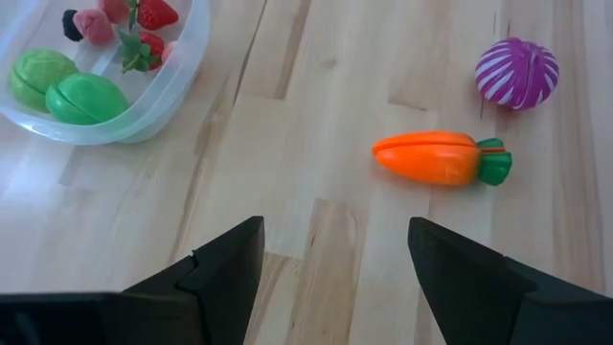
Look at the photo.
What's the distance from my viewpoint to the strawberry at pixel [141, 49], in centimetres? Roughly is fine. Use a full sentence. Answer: The strawberry at pixel [141, 49] lies at roughly 26 centimetres from the camera.
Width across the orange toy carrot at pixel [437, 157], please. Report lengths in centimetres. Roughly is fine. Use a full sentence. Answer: The width across the orange toy carrot at pixel [437, 157] works out to 4 centimetres.
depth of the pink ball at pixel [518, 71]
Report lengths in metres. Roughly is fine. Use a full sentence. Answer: Relative to the camera, the pink ball at pixel [518, 71] sits at a depth of 0.22 metres.
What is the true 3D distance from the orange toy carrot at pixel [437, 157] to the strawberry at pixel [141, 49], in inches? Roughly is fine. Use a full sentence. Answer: The 3D distance between the orange toy carrot at pixel [437, 157] and the strawberry at pixel [141, 49] comes to 10 inches.
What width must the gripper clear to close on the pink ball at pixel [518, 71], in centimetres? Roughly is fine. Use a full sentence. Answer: To fit around the pink ball at pixel [518, 71], the fingers should spread 5 centimetres.
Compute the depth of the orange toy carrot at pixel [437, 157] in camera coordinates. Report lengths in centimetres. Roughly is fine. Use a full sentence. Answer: The orange toy carrot at pixel [437, 157] is at a depth of 21 centimetres.
